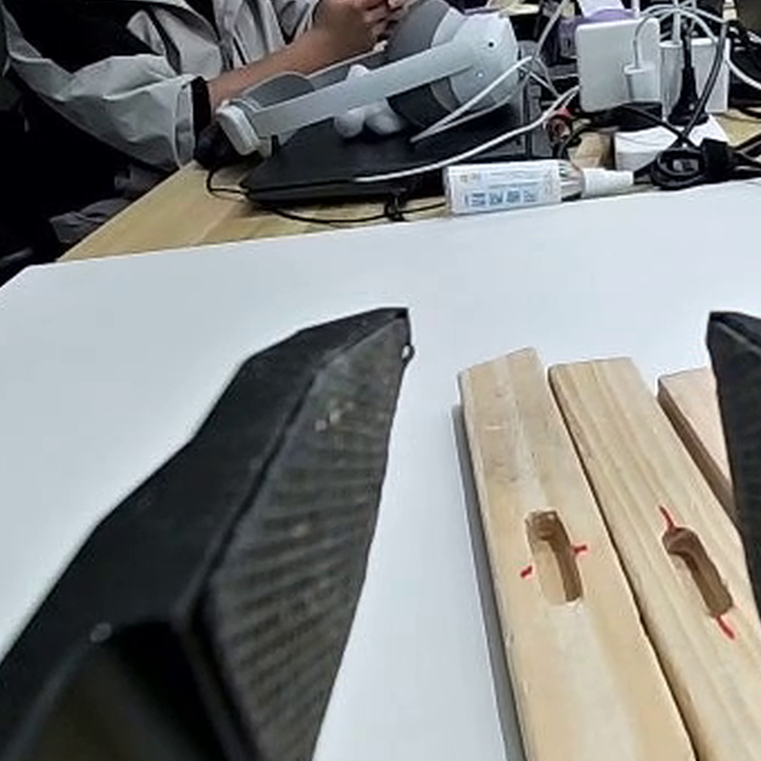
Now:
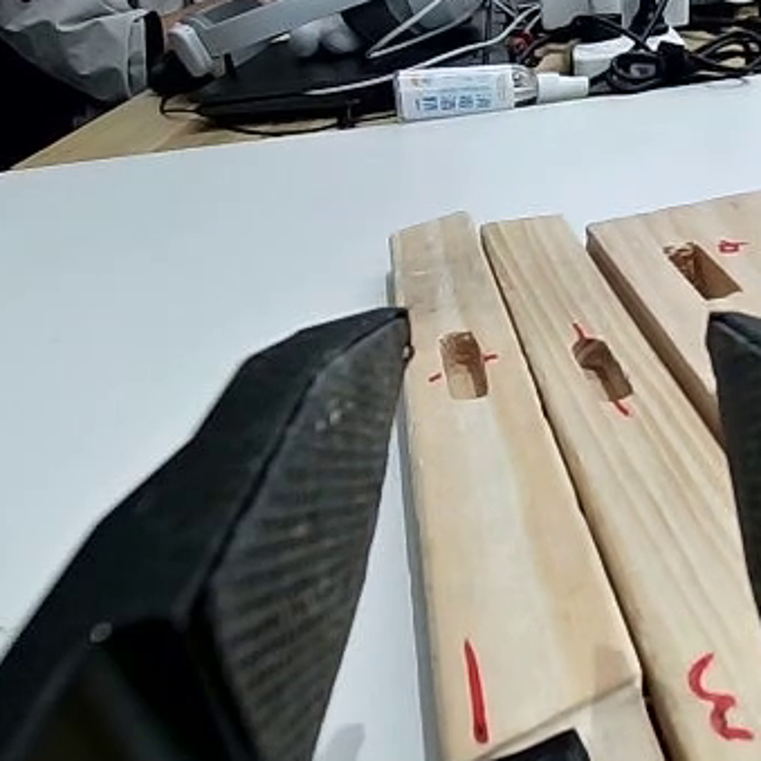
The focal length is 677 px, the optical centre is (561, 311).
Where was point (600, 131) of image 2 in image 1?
[648, 236]
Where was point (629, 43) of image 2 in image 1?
[671, 137]
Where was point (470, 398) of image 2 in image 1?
[565, 602]
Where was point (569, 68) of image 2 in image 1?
[610, 155]
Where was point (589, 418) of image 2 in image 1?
[693, 639]
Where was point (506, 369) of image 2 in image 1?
[598, 565]
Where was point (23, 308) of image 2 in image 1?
[94, 438]
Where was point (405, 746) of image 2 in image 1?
out of view
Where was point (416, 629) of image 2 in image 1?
out of view
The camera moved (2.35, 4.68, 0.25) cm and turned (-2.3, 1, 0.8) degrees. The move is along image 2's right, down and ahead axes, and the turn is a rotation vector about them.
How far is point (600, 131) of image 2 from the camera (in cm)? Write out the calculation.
Match in image 1: (648, 236)
Lens distortion: small
Without the rotation = (648, 236) rotated by (2.3, -1, -0.8) degrees = (635, 207)
Disparity in y = 207 - 131 = 76 px
Pixels from centre = 207 - 311 = -104 px
Depth = (focal length × move down - pixels from centre × move ahead) / disparity = (677 × 4.68 - (-104) × 0.25) / 76 = (3168.36 - (-26)) / 76 = 3194.36 / 76 = 42.0 cm
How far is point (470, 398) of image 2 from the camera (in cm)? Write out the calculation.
Match in image 1: (565, 602)
Lens distortion: small
Without the rotation = (565, 602) rotated by (2.3, -1, -0.8) degrees = (557, 570)
Disparity in y = 570 - 398 = 172 px
Pixels from centre = 570 - 311 = 259 px
Depth = (focal length × move down - pixels from centre × move ahead) / disparity = (677 × 4.68 - 259 × 0.25) / 172 = (3168.36 - 64.75) / 172 = 3103.61 / 172 = 18.0 cm
